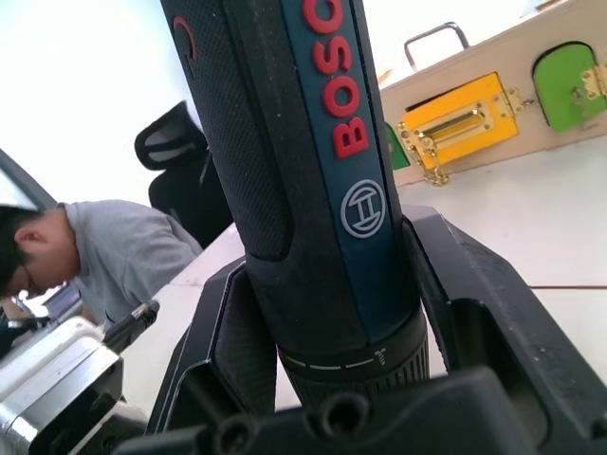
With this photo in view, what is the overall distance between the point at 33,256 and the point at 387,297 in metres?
1.030

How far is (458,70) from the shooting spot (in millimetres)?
321

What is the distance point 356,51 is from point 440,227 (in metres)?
0.036

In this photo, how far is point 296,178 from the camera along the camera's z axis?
0.062 metres

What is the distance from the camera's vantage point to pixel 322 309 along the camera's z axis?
71mm

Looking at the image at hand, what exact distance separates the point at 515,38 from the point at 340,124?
308 millimetres

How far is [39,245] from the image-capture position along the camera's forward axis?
86.6 cm

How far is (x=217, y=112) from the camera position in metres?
0.062

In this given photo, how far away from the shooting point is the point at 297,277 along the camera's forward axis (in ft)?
0.226

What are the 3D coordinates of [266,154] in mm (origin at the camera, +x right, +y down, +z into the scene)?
(-6, -12, 61)

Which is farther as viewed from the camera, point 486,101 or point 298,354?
point 486,101

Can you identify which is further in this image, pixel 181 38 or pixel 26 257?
pixel 26 257

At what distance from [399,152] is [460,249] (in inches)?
13.63

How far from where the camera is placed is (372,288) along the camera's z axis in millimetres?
72

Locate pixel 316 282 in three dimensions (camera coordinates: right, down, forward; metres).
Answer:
(0.002, 0.011, 0.069)

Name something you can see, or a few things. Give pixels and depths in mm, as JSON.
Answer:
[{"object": "person", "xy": [122, 257], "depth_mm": 864}]

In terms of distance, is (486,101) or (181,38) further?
(486,101)

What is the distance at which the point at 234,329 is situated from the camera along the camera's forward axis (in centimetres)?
6.9
